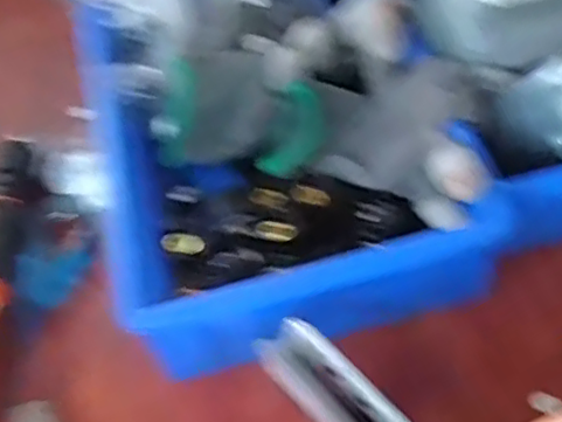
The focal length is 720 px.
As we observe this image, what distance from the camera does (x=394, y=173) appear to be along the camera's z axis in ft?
1.368

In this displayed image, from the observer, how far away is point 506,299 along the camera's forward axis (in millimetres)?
431

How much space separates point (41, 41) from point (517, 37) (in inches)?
14.81

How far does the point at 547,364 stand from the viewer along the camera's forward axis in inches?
15.67

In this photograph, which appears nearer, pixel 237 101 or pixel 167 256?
pixel 167 256

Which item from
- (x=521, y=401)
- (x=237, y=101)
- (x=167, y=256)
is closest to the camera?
(x=521, y=401)

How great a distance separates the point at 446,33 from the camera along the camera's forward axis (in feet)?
1.459

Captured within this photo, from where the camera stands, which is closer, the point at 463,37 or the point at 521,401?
the point at 521,401

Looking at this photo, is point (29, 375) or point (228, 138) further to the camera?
point (228, 138)

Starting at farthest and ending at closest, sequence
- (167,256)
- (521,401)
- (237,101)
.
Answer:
(237,101), (167,256), (521,401)

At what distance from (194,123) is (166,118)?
0.025 metres

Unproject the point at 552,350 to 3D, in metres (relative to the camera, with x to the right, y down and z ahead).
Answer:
(0.154, 0.079, 0.403)

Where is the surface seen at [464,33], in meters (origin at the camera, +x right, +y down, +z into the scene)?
(0.106, -0.102, 0.429)

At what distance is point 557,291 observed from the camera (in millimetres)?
425

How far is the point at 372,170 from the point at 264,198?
78 millimetres

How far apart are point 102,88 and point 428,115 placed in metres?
0.202

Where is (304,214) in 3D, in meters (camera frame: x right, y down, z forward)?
(0.014, 0.003, 0.439)

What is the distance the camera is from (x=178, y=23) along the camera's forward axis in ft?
1.677

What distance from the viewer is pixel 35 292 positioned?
448 mm

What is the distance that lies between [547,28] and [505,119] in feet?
0.180

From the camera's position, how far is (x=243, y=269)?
0.427m

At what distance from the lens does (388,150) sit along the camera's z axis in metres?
0.423

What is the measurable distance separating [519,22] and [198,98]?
0.198 m
